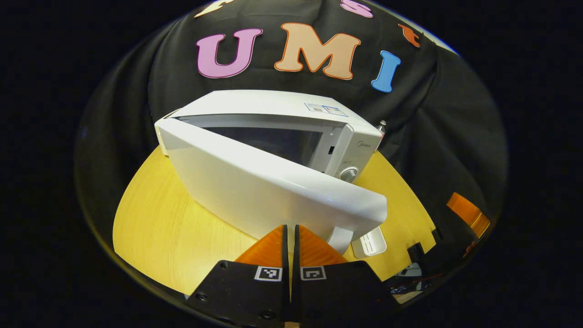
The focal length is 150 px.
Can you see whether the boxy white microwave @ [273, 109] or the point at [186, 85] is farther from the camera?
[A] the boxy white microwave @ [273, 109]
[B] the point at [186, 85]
[B]

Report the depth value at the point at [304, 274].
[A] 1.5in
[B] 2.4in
[B]

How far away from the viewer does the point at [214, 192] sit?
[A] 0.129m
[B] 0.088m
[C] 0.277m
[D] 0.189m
[D]

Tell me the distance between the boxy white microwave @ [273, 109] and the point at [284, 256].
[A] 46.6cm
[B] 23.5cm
[B]

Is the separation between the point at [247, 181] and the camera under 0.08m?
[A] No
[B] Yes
[A]

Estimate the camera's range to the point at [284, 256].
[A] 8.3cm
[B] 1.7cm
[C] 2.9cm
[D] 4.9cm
[A]

